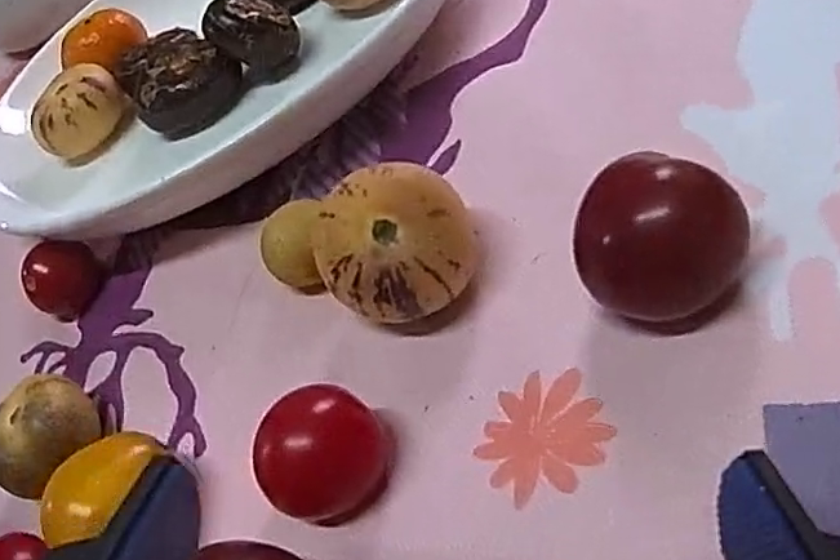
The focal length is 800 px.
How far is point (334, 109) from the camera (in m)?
0.26
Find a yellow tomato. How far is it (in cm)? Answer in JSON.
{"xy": [97, 475], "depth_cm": 17.8}
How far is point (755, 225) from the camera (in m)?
0.19
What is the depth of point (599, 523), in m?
0.16
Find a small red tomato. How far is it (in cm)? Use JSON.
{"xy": [319, 452], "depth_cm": 17.1}
